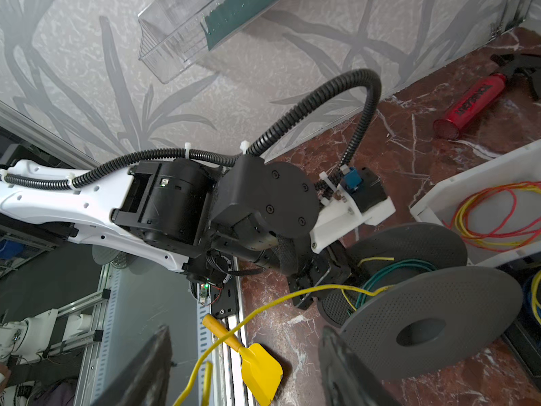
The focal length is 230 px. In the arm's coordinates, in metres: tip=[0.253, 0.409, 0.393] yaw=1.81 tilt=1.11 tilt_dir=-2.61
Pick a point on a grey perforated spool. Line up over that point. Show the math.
Grey perforated spool: pixel (471, 298)
Going straight down, the gripper lands at: (357, 352)
Error right in the picture ≈ 0.134 m
Error up in the picture ≈ 0.037 m
Picture right, in the arm's axes = (cos(yaw), sin(yaw)) = (cos(1.81), sin(1.81)) = (-0.237, 0.972)
Picture up, in the arm's axes = (-sin(yaw), cos(yaw)) = (-0.972, -0.237)
Move = error right * picture right + error up * picture up = 0.134 * (-0.237, 0.972) + 0.037 * (-0.972, -0.237) = (-0.068, 0.121) m
Goal = tip + move = (0.253, 0.409) + (-0.068, 0.121) = (0.185, 0.530) m
Distance to move = sqrt((-0.068)^2 + 0.121^2) = 0.139 m
Lined up before moving (within 0.02 m)? 0.139 >= 0.02, so no
